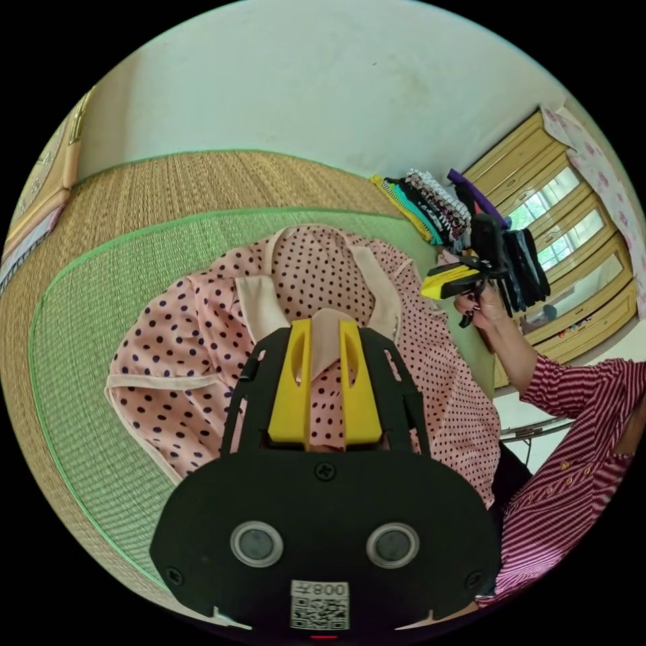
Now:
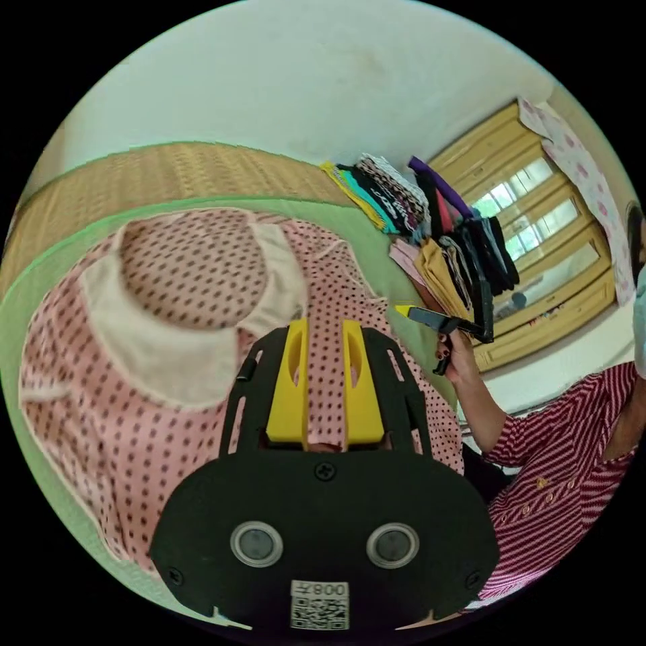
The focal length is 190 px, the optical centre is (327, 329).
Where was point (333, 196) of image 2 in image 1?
[387, 209]
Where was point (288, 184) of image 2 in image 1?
[353, 198]
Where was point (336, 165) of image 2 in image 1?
[385, 179]
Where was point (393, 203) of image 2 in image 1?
[439, 217]
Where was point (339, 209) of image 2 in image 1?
[396, 225]
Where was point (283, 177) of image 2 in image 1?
[349, 194]
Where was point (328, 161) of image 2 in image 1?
[377, 174]
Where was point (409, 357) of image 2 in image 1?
[463, 360]
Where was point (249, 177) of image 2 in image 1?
[325, 194]
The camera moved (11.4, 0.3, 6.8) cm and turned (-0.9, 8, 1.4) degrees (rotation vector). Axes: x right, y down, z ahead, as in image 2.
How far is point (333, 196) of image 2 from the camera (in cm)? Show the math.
Same point in image 1: (387, 209)
Lens distortion: too large to triangulate
Depth by eye ≈ 57.0 cm
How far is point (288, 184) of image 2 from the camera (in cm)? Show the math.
Same point in image 1: (353, 198)
Lens distortion: too large to triangulate
Depth by eye ≈ 42.8 cm
